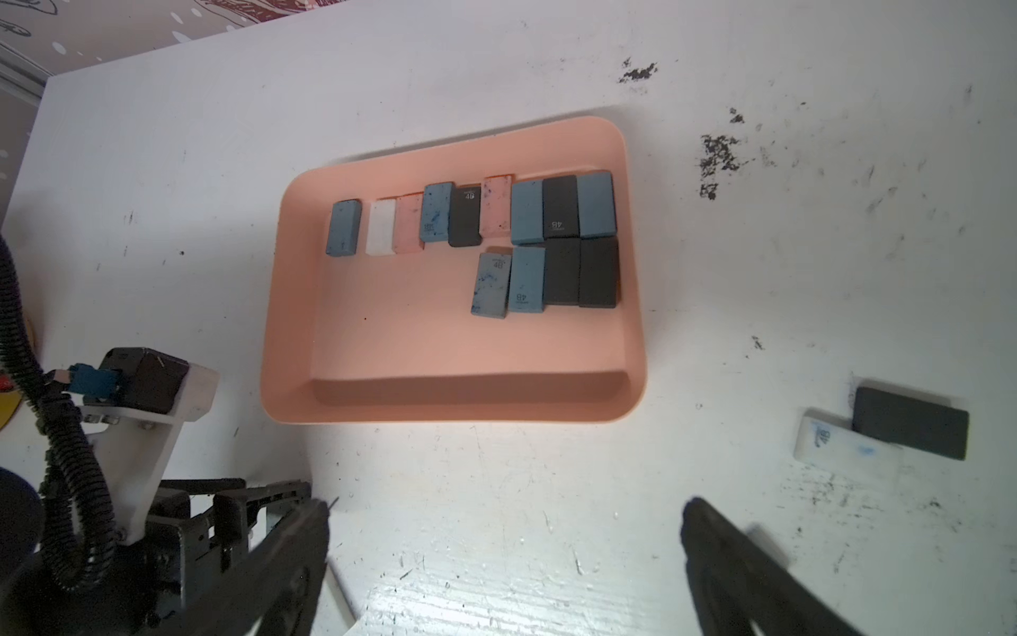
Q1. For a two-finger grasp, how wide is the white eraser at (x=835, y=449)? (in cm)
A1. Maybe 2.4 centimetres.

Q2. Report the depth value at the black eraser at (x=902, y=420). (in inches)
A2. The black eraser at (x=902, y=420) sits about 7.7 inches away.

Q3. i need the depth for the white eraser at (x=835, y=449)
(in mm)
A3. Maybe 200 millimetres.

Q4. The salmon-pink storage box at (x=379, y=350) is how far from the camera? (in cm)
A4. 28.9 centimetres, roughly.

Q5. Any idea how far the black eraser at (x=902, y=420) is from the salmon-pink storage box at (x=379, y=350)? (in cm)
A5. approx 33.5 centimetres

